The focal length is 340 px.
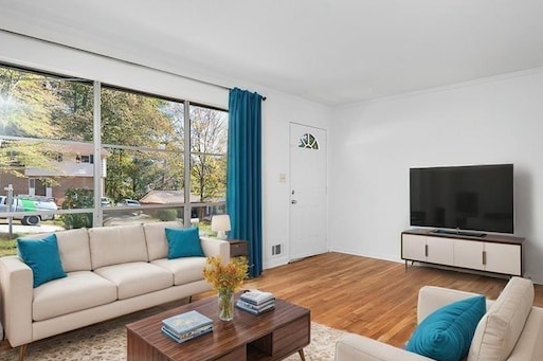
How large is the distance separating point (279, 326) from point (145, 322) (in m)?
0.89

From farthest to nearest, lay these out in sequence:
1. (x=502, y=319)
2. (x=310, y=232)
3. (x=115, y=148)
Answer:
(x=310, y=232), (x=115, y=148), (x=502, y=319)

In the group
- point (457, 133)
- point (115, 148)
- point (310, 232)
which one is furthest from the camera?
point (310, 232)

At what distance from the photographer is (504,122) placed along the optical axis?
468 cm

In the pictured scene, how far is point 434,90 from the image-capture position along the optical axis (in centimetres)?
536

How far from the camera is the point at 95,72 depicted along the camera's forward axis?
381 centimetres

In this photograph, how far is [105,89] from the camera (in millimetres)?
4004

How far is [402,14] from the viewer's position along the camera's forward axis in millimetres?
3054

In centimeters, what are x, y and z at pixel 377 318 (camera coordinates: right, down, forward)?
(106, 137, 331)

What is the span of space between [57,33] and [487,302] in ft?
14.0

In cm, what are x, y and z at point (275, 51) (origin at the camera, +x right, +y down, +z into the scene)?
(6, -148, 401)

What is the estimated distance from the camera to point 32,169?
11.5 feet

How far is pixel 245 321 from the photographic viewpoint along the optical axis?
2.31m

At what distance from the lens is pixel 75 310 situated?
112 inches

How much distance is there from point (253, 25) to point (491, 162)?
3830 millimetres

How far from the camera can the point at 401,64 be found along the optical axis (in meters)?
4.33

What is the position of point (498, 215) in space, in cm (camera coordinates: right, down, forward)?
(307, 47, 444)

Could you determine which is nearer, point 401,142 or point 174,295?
point 174,295

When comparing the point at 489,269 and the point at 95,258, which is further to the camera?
the point at 489,269

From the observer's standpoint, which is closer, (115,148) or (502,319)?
(502,319)

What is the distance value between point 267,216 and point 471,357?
4.30m

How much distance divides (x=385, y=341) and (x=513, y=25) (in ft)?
10.5

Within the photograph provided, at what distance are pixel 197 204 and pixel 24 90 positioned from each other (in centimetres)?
223
